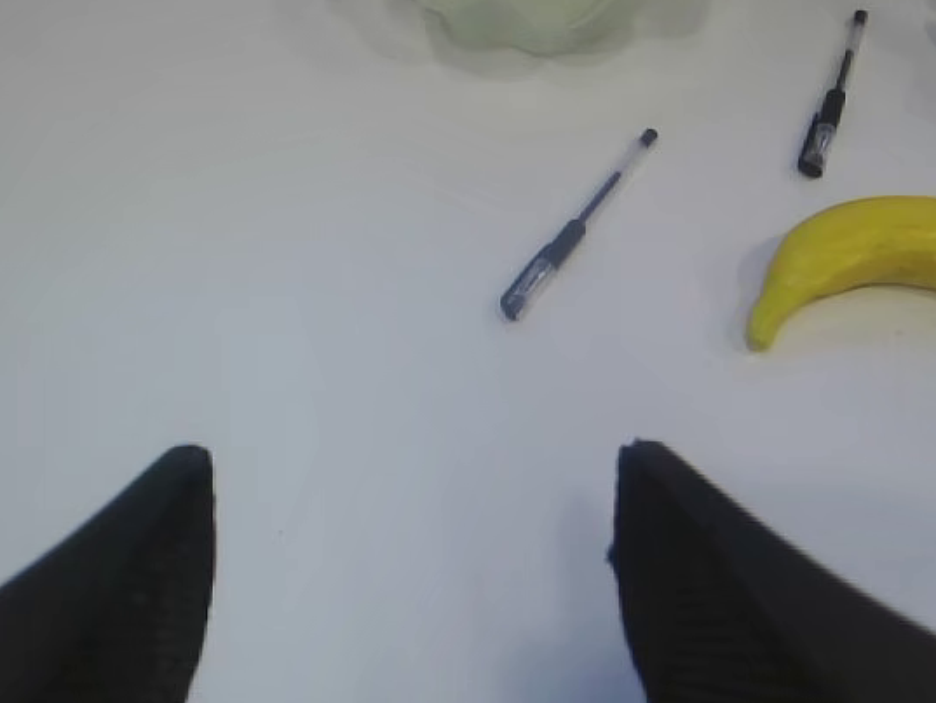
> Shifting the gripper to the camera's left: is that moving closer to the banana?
No
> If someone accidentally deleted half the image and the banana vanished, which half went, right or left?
Right
